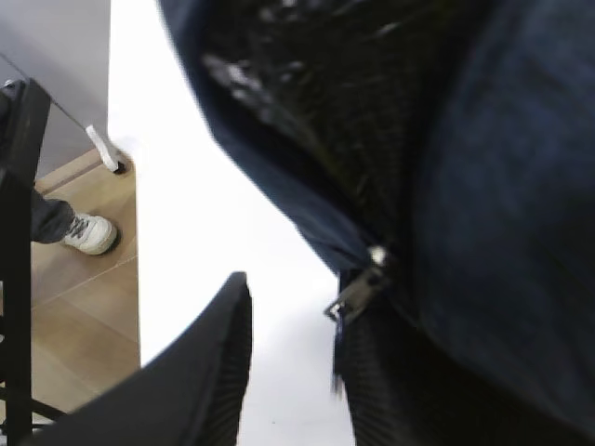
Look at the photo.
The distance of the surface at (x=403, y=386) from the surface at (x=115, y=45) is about 49.3 centimeters.
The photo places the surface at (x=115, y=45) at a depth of 47.4 centimeters.
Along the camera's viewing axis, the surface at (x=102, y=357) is 131.3 centimeters out.
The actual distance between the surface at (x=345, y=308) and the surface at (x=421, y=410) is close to 4.7 centimeters.
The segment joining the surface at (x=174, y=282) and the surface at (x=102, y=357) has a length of 122.9 centimeters.
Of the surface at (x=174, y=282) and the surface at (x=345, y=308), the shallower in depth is the surface at (x=345, y=308).
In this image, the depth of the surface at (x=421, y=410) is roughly 6.3 centimeters.
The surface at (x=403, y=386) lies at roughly 7.0 centimeters from the camera.
